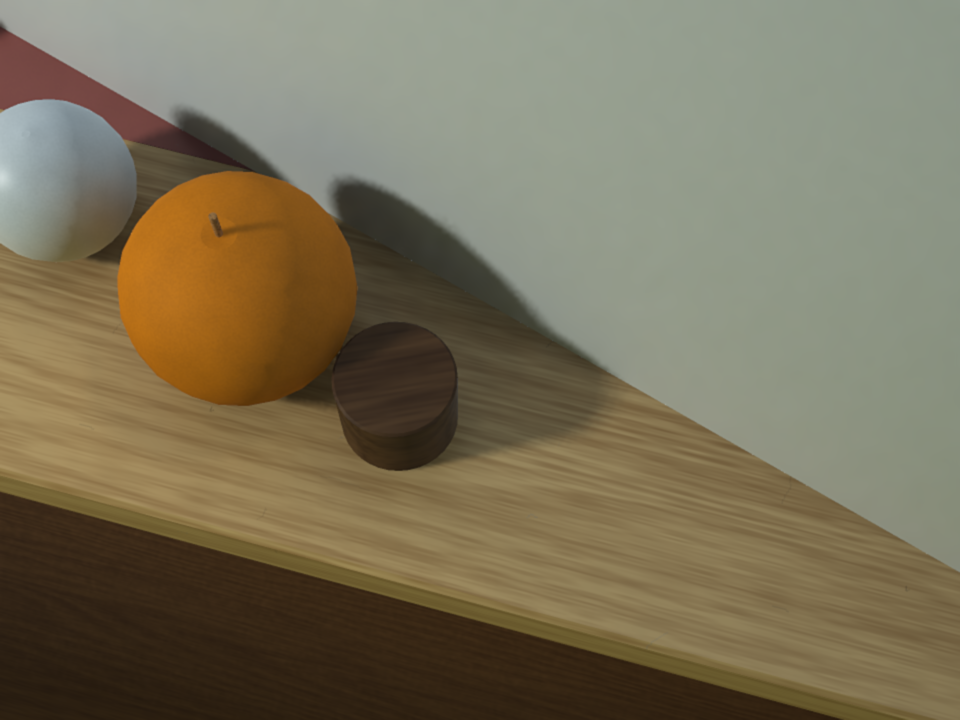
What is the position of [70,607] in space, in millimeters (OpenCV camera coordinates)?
(-435, 263, 1235)

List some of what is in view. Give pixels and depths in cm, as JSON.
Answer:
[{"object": "ball", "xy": [62, 181], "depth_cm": 38.5}]

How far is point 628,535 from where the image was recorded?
0.39 metres

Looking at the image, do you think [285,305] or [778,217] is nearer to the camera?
[778,217]

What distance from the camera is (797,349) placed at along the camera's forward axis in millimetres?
331

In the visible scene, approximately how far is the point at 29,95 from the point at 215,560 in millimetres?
867

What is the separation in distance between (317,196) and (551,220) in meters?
0.12

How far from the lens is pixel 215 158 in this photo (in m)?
0.45

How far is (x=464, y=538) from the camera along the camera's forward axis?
0.39m

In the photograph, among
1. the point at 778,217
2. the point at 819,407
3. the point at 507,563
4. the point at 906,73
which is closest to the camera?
the point at 906,73

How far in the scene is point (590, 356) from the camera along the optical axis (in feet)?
1.35

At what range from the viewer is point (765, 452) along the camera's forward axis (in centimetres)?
39.5

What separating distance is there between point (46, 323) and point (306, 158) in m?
0.11

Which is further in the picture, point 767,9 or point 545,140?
point 545,140

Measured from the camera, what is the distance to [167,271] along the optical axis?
352mm

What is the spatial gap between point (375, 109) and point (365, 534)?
0.456 ft

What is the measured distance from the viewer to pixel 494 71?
0.30 meters

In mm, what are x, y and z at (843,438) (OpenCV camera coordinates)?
(112, 24, 357)
